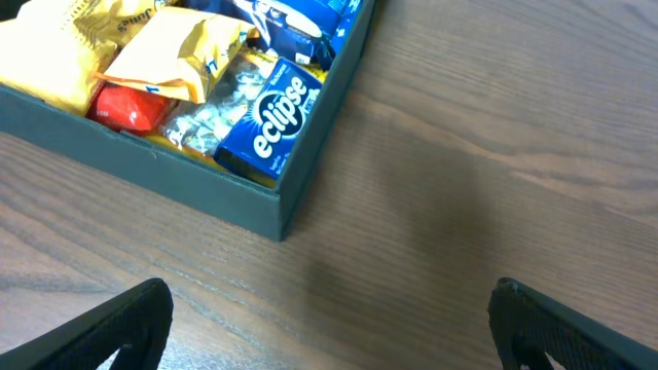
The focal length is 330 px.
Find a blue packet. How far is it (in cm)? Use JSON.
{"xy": [257, 145], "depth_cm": 17.2}
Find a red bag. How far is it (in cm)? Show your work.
Location: (131, 109)
Edges: (94, 101), (163, 119)
Size in the image = √((163 - 94)² + (119 - 101)²) = 71 px
True size ≈ 3.8 cm
Distance = focal length × true size / size in the image = 330 × 3.8 / 71 = 17.7 cm
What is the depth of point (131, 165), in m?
0.18
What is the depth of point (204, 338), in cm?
18.8
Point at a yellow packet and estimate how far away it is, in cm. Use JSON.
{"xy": [172, 62], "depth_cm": 17.1}
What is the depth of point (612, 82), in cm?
31.9
